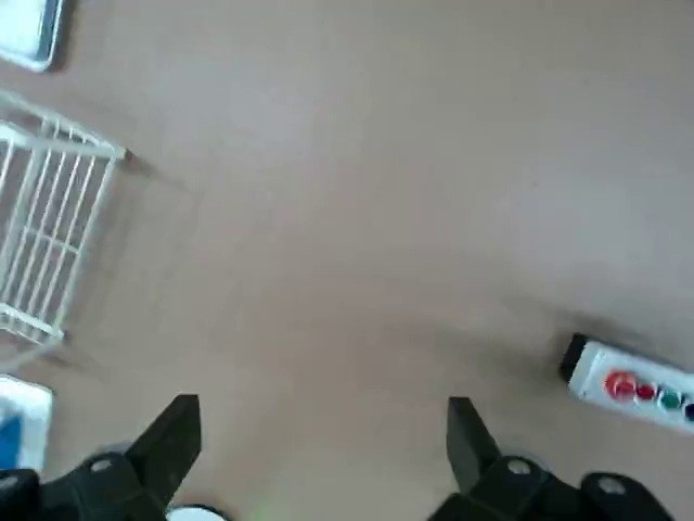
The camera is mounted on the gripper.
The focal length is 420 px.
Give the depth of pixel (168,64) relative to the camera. Approx. 553 millimetres.
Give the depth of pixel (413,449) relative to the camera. Approx. 643 millimetres.
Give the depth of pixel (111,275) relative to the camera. Approx. 612 millimetres.
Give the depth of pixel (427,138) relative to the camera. Approx. 555 millimetres.
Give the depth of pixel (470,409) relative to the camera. Approx. 126 millimetres.
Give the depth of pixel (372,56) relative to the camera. Approx. 540 millimetres.
